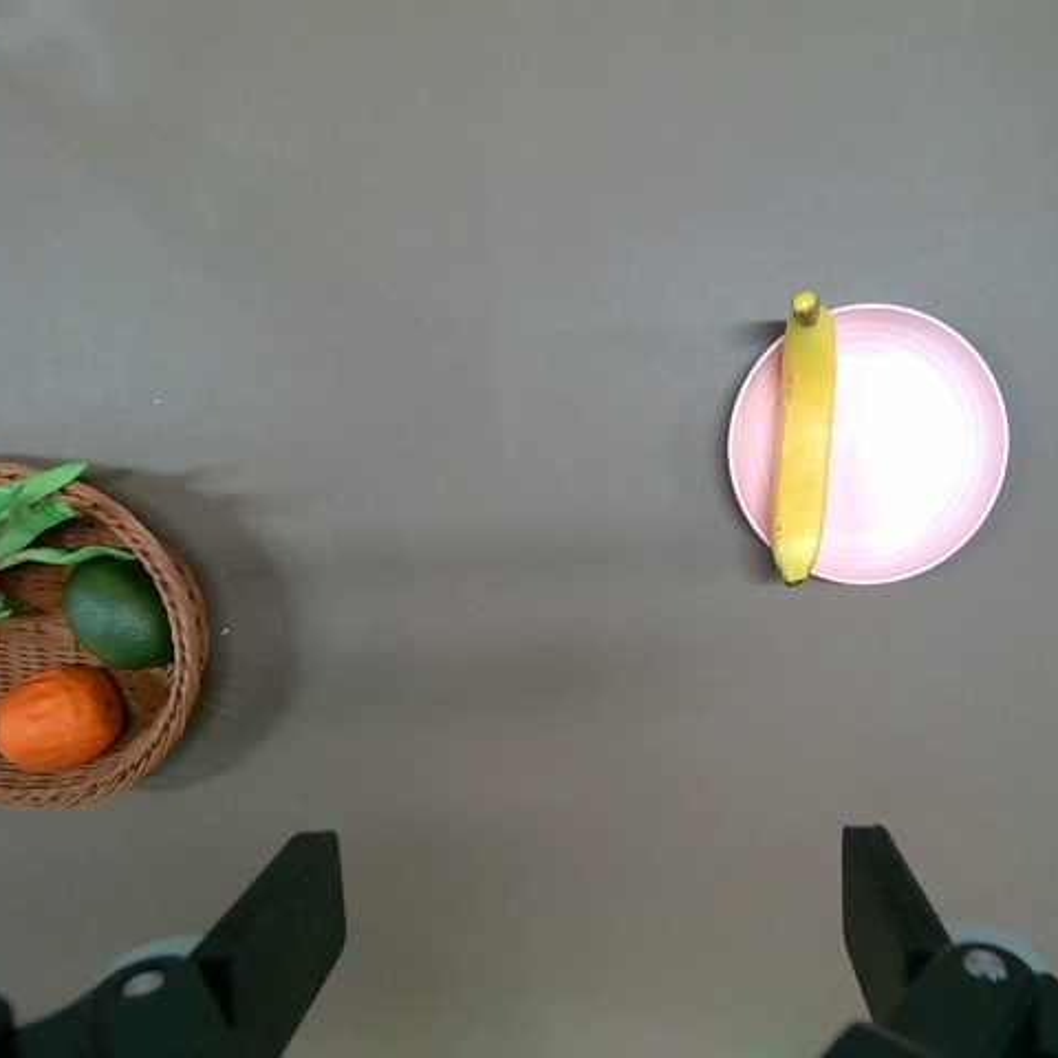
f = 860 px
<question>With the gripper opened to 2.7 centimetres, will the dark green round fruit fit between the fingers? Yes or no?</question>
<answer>No</answer>
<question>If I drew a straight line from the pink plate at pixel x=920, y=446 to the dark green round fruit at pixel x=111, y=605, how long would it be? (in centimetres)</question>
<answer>57.2</answer>
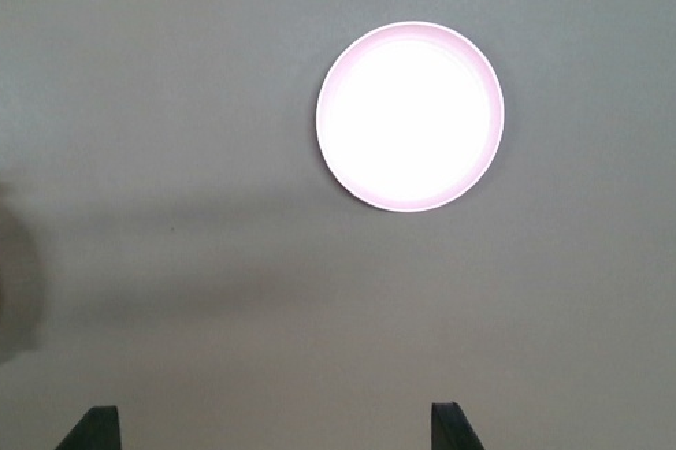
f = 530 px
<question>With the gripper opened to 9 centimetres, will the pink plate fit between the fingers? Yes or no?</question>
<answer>No</answer>
